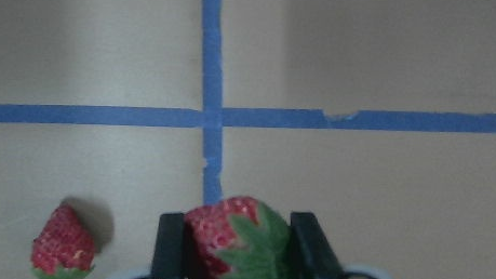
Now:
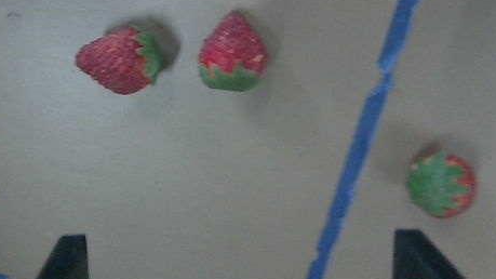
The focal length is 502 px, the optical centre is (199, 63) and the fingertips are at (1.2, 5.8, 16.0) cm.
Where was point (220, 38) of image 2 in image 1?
[42, 241]
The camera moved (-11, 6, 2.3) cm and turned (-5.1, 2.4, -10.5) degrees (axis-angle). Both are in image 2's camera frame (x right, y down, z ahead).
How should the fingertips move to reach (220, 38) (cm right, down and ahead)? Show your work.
Match in image 1: (42, 241)
Lens distortion: small
Corrected for the turn = (42, 241) rotated by (5.1, -2.4, 10.5) degrees = (-3, 162)
Shift in x = -3 - 220 = -223 px
Pixels from centre = -3 - 199 = -202 px
Depth = (focal length * move right - pixels from centre * move ahead) / shift = (502 * (-11) - (-202) * 2.3) / (-223) = (-5522 - (-464.6)) / (-223) = -5057.4 / (-223) = 22.7 cm
Right of the camera = (x - centre x) * depth / focal length = (220 - 199) * 22.7 / 502 = 0.9 cm
Down from the camera = (y - centre y) * depth / focal length = (38 - 63) * 22.7 / 502 = -1.1 cm
From the fingertips = (right, down, depth) - fingertips = (0.9, -1.1, 22.7) - (1.2, 5.8, 16.0) = (-0.3, -6.9, 6.7) cm
Is that point where the fingertips would close? no
